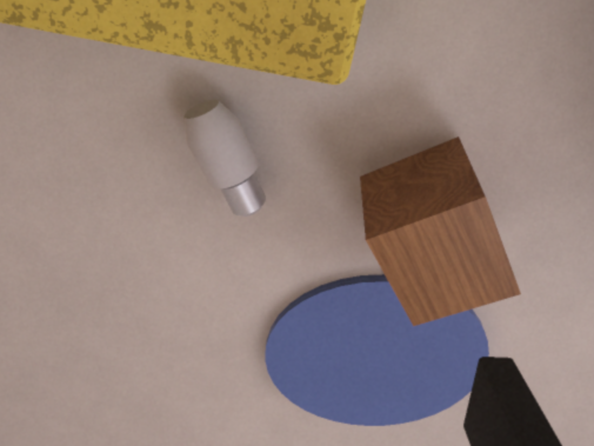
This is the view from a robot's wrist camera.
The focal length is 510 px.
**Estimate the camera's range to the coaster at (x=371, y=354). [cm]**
Approximately 21.1 cm.

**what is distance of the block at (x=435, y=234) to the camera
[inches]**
Approximately 5.4 in.

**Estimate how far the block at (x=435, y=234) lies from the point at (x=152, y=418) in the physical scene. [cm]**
Approximately 18.7 cm.

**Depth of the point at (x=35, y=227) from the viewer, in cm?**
Approximately 18.6 cm.

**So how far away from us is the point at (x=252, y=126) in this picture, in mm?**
Approximately 157 mm.

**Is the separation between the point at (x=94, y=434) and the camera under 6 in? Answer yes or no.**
No.

